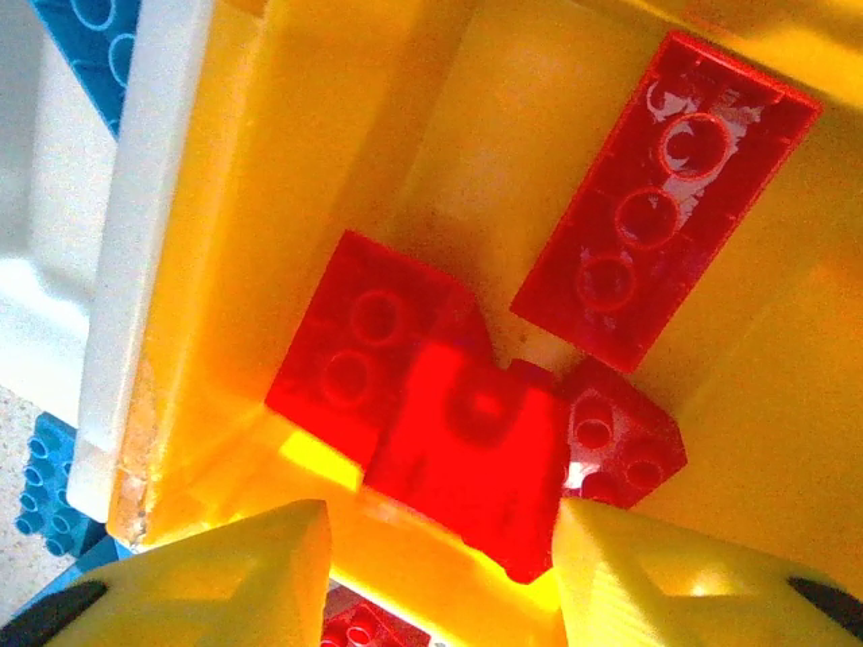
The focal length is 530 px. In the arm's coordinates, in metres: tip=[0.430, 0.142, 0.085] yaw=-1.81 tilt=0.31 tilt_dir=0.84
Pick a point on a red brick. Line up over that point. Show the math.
Red brick: pixel (465, 452)
Where the gripper would land: (473, 447)
Gap right in the image ≈ -0.002 m
Gap up in the image ≈ -0.001 m
Image right, in the arm's axes = (cos(yaw), sin(yaw)) = (cos(-1.81), sin(-1.81)) = (-0.237, -0.972)
Image up, in the arm's axes = (-sin(yaw), cos(yaw)) = (0.972, -0.237)
Move = gap right × image right + gap up × image up = -0.002 × (-0.237, -0.972) + (-0.001) × (0.972, -0.237) = (0.000, 0.002) m
Target = tip + move = (0.430, 0.142) + (0.000, 0.002) = (0.430, 0.144) m
Length of the move = √(0.000² + 0.002²) = 0.002 m
Lined up already (within 0.02 m)? 0.002 < 0.02, so yes
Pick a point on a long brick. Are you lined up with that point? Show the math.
Long brick: pixel (668, 202)
Where the gripper would land: (473, 447)
Gap right in the image ≈ 0.036 m
Gap up in the image ≈ 0.052 m
Image right, in the arm's axes = (cos(yaw), sin(yaw)) = (cos(-1.81), sin(-1.81)) = (-0.237, -0.972)
Image up, in the arm's axes = (-sin(yaw), cos(yaw)) = (0.972, -0.237)
Move = gap right × image right + gap up × image up = 0.036 × (-0.237, -0.972) + 0.052 × (0.972, -0.237) = (0.042, -0.047) m
Target = tip + move = (0.430, 0.142) + (0.042, -0.047) = (0.472, 0.095) m
Length of the move = √(0.042² + (-0.047)²) = 0.063 m
Lined up (within 0.02 m)? 0.063 ≥ 0.02, so no
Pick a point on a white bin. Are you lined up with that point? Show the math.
White bin: pixel (149, 202)
Where the gripper would land: (473, 447)
Gap right in the image ≈ -0.042 m
Gap up in the image ≈ 0.056 m
Image right, in the arm's axes = (cos(yaw), sin(yaw)) = (cos(-1.81), sin(-1.81)) = (-0.237, -0.972)
Image up, in the arm's axes = (-sin(yaw), cos(yaw)) = (0.972, -0.237)
Move = gap right × image right + gap up × image up = -0.042 × (-0.237, -0.972) + 0.056 × (0.972, -0.237) = (0.064, 0.028) m
Target = tip + move = (0.430, 0.142) + (0.064, 0.028) = (0.494, 0.170) m
Length of the move = √(0.064² + 0.028²) = 0.070 m
Lined up (within 0.02 m)? 0.070 ≥ 0.02, so no
